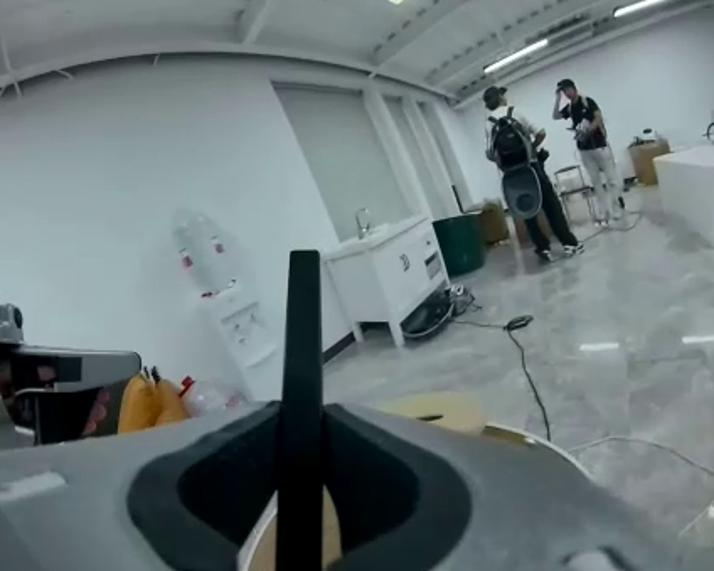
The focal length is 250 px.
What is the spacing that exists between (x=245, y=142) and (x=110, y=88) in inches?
42.38

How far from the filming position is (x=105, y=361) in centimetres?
13.4

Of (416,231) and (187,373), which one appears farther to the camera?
(416,231)

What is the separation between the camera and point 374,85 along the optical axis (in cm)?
295.3

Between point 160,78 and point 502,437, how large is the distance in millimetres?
2585

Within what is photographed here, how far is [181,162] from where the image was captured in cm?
130.9

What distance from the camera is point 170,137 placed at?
1.259 metres

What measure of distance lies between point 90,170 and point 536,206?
10.811 ft

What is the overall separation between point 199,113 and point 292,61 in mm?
1323

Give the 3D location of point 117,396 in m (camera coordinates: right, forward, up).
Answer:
(-1.254, 0.946, -0.632)

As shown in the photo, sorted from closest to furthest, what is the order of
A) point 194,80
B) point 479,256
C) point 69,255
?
point 69,255
point 194,80
point 479,256

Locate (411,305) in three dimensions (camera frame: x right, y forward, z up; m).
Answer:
(0.428, 2.030, -0.157)

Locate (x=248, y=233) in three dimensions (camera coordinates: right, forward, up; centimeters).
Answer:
(-73.4, 162.2, 36.1)

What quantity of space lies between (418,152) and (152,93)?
355.6 cm

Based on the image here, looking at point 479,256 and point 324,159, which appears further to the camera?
point 479,256

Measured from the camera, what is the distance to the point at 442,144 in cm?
417.2

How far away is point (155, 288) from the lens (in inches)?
46.99

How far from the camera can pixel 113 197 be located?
3.359 ft

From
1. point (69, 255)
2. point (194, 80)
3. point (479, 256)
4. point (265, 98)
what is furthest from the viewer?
point (479, 256)

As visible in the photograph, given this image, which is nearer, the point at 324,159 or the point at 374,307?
the point at 374,307

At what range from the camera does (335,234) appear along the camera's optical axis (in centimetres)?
218.3

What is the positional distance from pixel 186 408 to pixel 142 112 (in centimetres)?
191.9

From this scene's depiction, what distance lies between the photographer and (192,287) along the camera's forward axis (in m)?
1.346
